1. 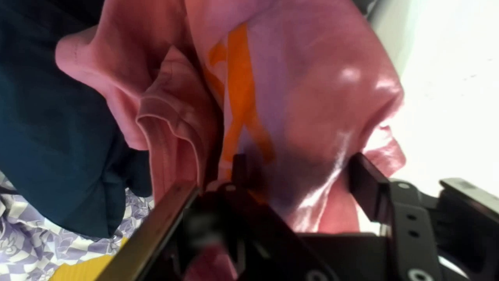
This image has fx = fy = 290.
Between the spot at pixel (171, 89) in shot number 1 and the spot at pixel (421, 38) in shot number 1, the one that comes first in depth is the spot at pixel (421, 38) in shot number 1.
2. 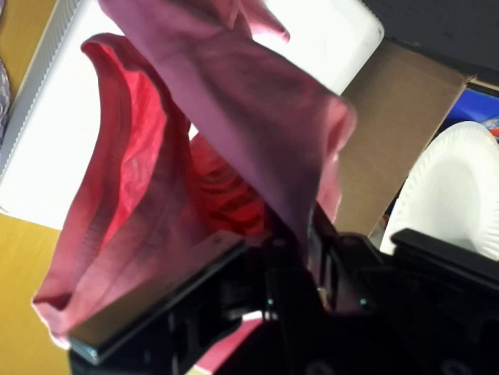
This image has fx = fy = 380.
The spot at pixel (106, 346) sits 8.1 centimetres from the camera.
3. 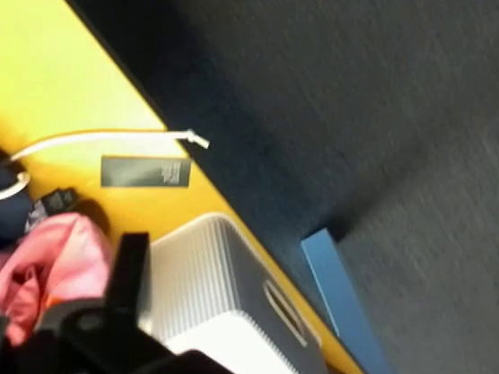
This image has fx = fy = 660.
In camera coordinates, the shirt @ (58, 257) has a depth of 68.5 centimetres.
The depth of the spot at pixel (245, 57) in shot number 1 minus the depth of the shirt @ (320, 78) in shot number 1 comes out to 2.2 centimetres.
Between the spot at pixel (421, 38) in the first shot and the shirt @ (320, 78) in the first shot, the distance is 7.0 centimetres.
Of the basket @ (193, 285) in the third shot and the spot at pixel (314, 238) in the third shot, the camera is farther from the spot at pixel (314, 238) in the third shot.
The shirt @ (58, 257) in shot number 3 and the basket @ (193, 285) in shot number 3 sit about 14.6 centimetres from each other.
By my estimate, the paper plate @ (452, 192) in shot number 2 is 42.6 centimetres from the camera.
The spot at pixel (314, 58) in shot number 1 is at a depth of 13.7 centimetres.
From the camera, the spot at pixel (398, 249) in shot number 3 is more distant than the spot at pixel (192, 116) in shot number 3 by 30.8 centimetres.
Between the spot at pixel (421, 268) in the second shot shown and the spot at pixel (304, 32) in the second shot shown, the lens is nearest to the spot at pixel (421, 268) in the second shot shown.
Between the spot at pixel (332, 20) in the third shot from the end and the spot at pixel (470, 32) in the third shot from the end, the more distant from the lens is the spot at pixel (470, 32) in the third shot from the end.
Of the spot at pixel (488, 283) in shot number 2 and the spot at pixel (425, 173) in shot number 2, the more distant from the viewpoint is the spot at pixel (425, 173) in shot number 2.
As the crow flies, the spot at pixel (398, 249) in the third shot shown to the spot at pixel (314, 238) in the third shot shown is 26.4 centimetres.
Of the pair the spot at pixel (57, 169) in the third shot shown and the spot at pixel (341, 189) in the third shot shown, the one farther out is the spot at pixel (341, 189) in the third shot shown.
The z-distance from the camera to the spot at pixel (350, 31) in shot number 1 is 13.6 centimetres.
